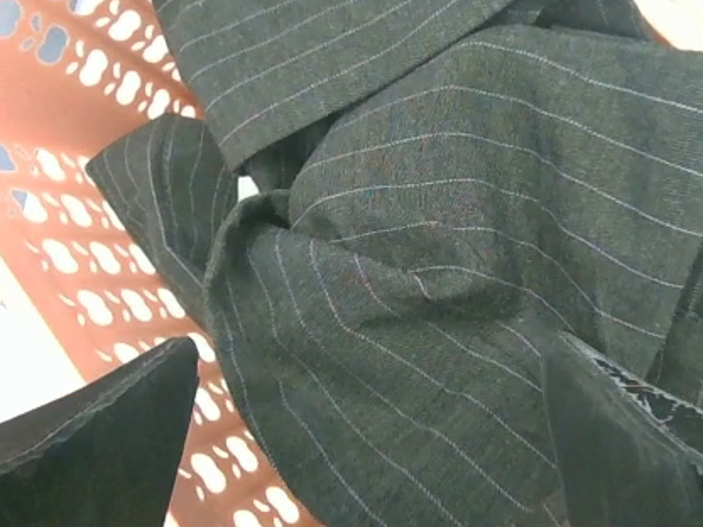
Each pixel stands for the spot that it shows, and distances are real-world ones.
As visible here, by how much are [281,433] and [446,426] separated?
4.1 cm

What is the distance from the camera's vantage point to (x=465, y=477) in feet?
0.486

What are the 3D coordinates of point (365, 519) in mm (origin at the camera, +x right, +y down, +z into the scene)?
(4, 58, 151)

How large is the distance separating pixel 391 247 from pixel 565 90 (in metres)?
0.055

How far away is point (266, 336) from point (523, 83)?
92 millimetres

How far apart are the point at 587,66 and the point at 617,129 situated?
18 mm

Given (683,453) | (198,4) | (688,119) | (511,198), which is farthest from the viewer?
(198,4)

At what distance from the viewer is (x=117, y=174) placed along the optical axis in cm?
26.5

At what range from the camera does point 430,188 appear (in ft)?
0.513

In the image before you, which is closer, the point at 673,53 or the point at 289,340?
the point at 673,53

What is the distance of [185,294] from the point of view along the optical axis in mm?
257

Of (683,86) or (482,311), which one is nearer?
(683,86)

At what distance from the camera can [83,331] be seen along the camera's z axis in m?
0.212

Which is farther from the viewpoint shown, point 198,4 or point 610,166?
point 198,4

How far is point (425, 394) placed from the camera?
0.523ft

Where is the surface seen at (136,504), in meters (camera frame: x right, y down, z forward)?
(-0.037, 0.041, 0.117)

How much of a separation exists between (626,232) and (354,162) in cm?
7.0

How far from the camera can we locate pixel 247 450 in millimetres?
233

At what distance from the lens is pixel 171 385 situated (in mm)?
135

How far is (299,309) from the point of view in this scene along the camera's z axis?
17.1cm

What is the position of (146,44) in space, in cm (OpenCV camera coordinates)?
(-9.0, -9.6, 29.2)

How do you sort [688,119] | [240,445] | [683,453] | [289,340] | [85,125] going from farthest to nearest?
[85,125] > [240,445] > [289,340] > [688,119] > [683,453]

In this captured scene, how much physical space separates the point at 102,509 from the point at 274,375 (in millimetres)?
72
